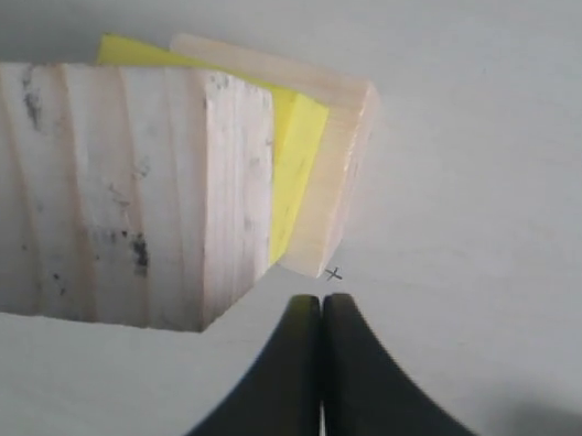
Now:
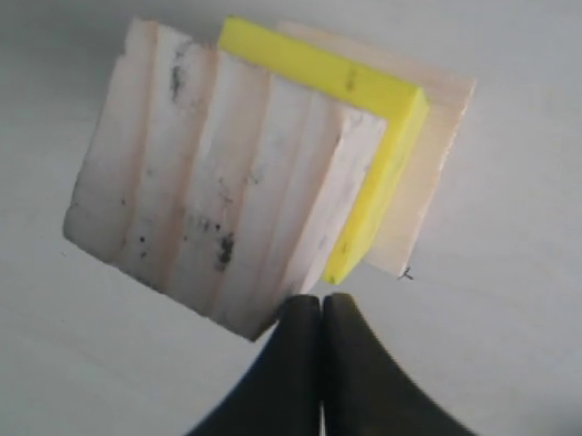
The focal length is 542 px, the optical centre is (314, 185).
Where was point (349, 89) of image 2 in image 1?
hidden
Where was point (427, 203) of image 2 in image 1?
[336, 203]
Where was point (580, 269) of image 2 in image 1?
[494, 252]
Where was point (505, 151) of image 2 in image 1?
[415, 147]
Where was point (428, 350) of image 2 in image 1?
hidden
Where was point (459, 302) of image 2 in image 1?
[386, 296]
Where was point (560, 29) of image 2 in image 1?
[454, 27]
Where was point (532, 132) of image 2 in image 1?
[438, 127]
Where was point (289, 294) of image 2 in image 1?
moved
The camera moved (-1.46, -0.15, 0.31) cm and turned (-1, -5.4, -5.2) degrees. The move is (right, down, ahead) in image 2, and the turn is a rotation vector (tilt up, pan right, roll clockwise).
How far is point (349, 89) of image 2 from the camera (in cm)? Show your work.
In image 1: hidden, so can't triangulate
Estimated depth ≈ 14.6 cm
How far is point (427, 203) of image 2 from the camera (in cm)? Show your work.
In image 1: (336, 203)
Lens distortion: small
With the camera's turn undone = (336, 203) rotated by (1, 5.4, 5.2) degrees = (386, 198)
Disparity in x = 386 − 427 = -41 px
Pixels from centre = 386 − 314 = 72 px
Depth = (focal length × move right − pixels from centre × move ahead) ÷ disparity = (542 × (-1.46) − 72 × 0.31) ÷ (-41) = (-791.32 − 22.32) ÷ (-41) = -813.64 ÷ (-41) = 19.8 cm
